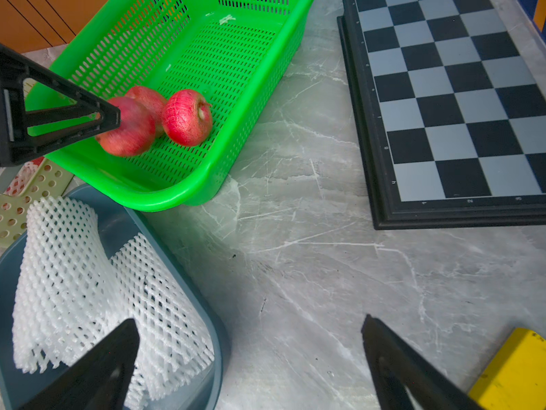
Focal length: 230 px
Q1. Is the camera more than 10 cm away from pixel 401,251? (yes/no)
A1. Yes.

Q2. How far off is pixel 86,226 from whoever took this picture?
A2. 22.3 cm.

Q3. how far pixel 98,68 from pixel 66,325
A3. 30.3 cm.

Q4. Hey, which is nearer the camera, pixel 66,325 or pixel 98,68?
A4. Pixel 66,325.

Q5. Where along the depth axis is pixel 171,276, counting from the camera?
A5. 21.7 cm.

